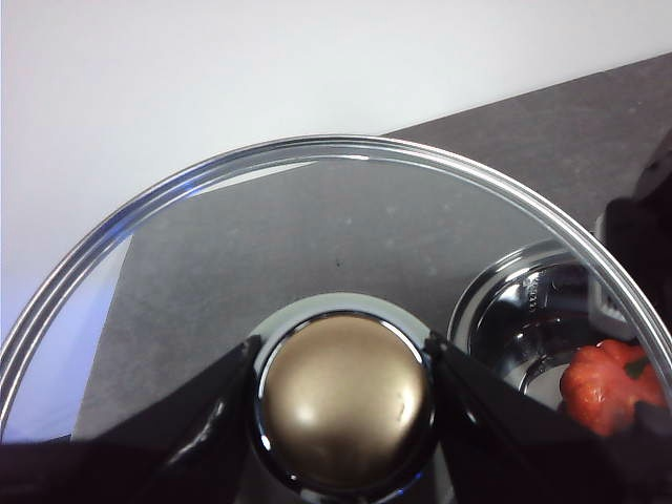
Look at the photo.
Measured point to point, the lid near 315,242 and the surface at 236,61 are 12 in apart.
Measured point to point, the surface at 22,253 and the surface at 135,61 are 17 in apart.
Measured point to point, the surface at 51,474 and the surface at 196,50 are 29 in apart.
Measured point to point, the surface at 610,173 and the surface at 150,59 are 26 in apart.
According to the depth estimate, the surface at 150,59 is 27 in from the camera.
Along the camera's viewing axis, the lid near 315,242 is 28 in out.
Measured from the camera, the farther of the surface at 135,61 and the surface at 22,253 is the surface at 22,253.
